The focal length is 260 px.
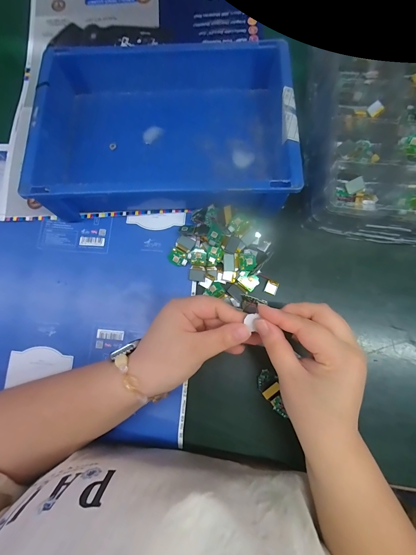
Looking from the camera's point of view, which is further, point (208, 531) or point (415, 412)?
point (415, 412)

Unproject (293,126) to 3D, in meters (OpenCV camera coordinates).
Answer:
(0.096, -0.169, 0.290)

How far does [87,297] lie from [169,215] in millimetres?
147

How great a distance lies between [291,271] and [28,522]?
1.049 feet

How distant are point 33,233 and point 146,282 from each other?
16.3 centimetres

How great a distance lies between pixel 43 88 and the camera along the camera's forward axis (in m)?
0.314

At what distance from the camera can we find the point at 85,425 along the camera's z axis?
0.772ft

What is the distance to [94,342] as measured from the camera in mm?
315

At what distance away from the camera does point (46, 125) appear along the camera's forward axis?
1.008 feet

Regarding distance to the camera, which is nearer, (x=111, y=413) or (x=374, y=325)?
(x=111, y=413)

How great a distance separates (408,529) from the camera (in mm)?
211

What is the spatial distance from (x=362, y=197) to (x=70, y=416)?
0.370 meters

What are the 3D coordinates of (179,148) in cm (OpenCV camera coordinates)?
(-3.8, -17.1, 34.4)

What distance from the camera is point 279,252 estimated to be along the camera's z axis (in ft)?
1.087

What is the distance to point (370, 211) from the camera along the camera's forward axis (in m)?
0.284

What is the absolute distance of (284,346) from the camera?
22.2 cm

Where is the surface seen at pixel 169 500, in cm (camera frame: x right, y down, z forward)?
(-2.8, 16.0, 18.6)

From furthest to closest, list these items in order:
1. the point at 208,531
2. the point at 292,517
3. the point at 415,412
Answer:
the point at 415,412, the point at 292,517, the point at 208,531

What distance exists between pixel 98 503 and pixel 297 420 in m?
0.158

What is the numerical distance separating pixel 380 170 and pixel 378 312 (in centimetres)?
16.7

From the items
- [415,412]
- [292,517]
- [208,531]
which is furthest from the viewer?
[415,412]

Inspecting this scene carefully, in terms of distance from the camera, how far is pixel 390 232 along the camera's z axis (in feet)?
0.972
